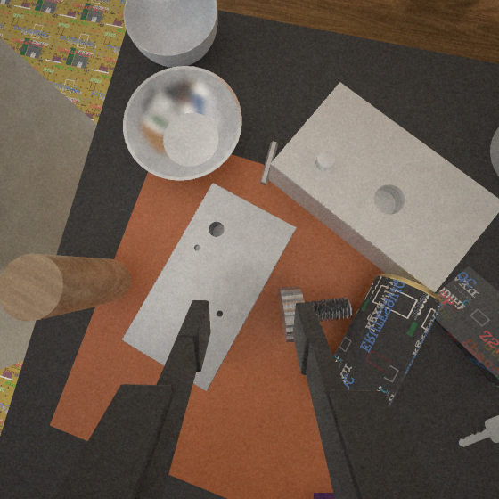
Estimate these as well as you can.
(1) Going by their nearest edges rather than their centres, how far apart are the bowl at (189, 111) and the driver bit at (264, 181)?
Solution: 1.5 inches.
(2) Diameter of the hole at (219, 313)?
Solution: 0.2 inches.
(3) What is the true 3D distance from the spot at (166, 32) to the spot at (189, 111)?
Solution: 4.0 inches.
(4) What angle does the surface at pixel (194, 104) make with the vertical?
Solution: 52°.
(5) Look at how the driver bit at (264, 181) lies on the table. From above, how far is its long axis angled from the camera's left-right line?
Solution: 74°.
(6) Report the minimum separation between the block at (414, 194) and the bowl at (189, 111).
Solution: 1.5 inches.
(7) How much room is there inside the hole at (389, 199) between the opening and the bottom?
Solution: 0.6 inches.
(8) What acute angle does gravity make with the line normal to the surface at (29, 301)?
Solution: 0°.
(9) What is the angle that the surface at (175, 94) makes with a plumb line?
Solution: 39°.
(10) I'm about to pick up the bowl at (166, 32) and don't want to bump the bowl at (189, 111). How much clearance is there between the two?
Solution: 0.4 inches.
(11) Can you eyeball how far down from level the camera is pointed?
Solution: 85°.
